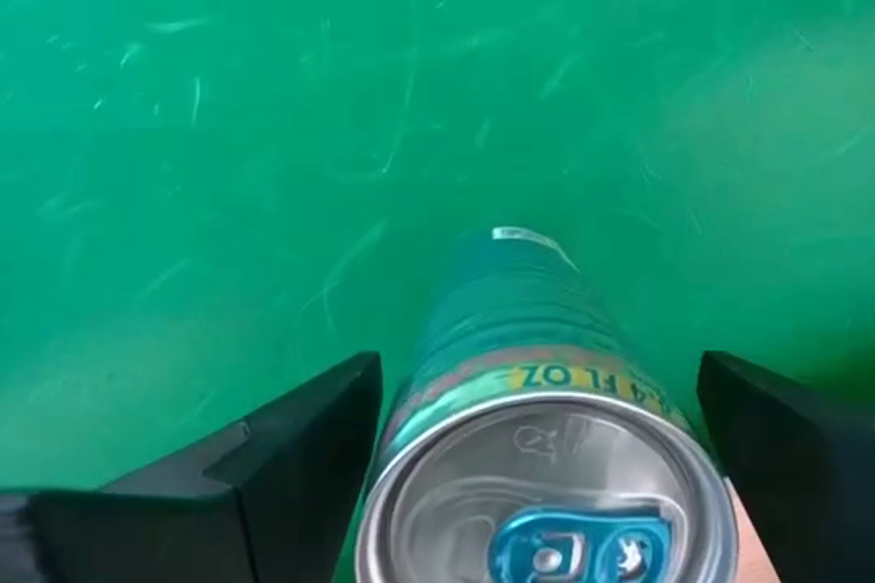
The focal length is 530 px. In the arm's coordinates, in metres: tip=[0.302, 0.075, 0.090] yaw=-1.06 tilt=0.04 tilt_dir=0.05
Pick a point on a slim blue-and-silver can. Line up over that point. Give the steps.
Slim blue-and-silver can: pixel (539, 348)
Spot straight below the gripper: (556, 383)
Offset right in the picture: about -0.005 m
Offset up in the picture: about 0.015 m
Picture right, in the arm's axes = (cos(yaw), sin(yaw)) = (cos(-1.06), sin(-1.06)) = (0.489, -0.872)
Picture up, in the arm's axes = (-sin(yaw), cos(yaw)) = (0.872, 0.489)
Move = offset right * picture right + offset up * picture up = -0.005 * (0.489, -0.872) + 0.015 * (0.872, 0.489) = (0.011, 0.012) m
Target = tip + move = (0.302, 0.075) + (0.011, 0.012) = (0.313, 0.087) m
Length of the move = sqrt(0.011^2 + 0.012^2) = 0.016 m
Lined up before the move (within 0.02 m)? 0.016 < 0.02, so yes
